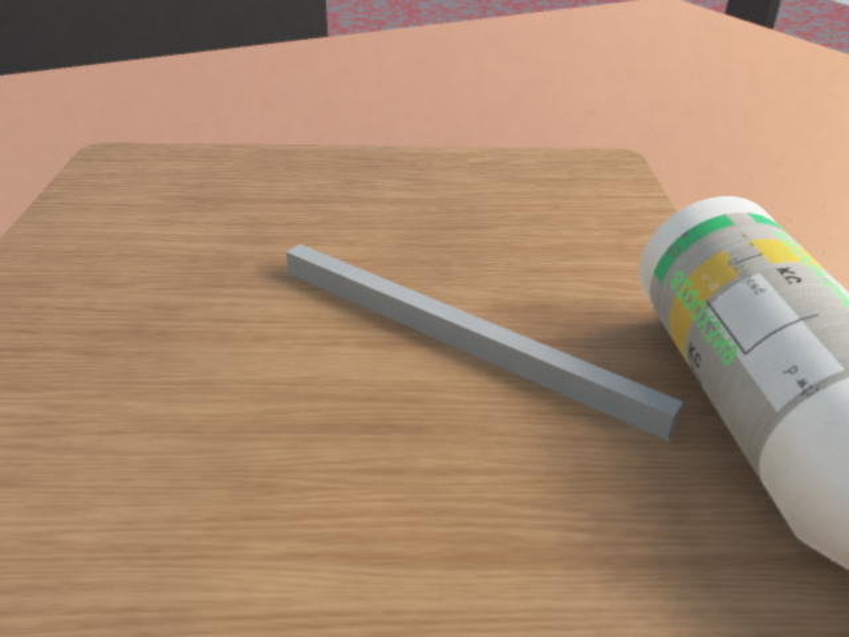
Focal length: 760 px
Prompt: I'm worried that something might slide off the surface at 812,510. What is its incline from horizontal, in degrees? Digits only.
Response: 89

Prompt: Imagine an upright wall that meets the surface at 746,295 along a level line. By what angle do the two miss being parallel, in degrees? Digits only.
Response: 53

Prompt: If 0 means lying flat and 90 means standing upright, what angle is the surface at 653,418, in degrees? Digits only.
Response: 90

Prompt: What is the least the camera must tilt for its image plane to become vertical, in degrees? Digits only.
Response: 36

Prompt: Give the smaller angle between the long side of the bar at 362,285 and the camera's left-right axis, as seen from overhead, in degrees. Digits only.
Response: 35

